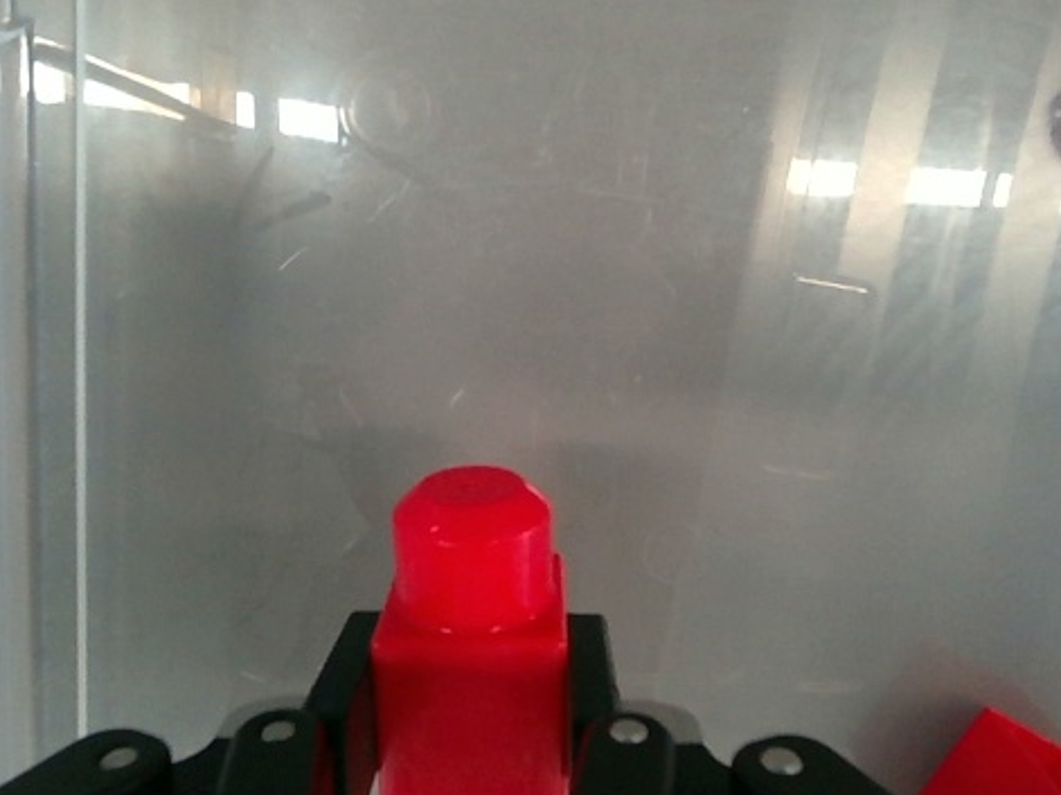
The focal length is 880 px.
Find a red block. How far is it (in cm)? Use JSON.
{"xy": [469, 642], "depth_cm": 13.9}
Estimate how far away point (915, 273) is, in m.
0.181
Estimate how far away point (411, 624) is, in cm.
14.4
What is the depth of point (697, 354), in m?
0.185
